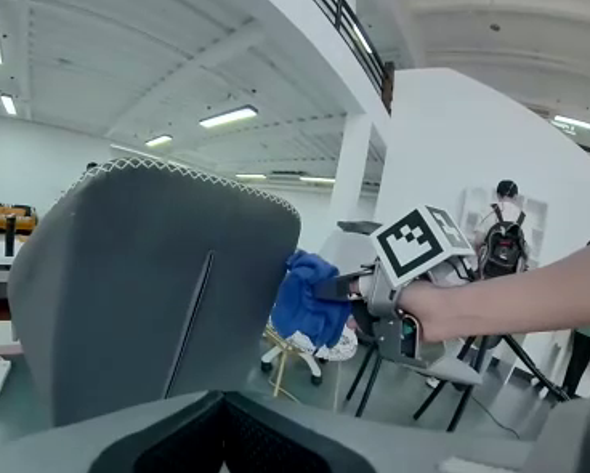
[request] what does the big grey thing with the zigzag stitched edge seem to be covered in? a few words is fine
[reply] grey fabric or leather-like material
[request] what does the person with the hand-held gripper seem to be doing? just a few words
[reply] wiping a chair with a cloth
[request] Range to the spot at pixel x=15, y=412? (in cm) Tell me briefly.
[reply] Close to 31.8 cm.
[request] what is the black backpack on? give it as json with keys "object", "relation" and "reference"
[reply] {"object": "black backpack", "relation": "on", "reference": "back of the standing person"}
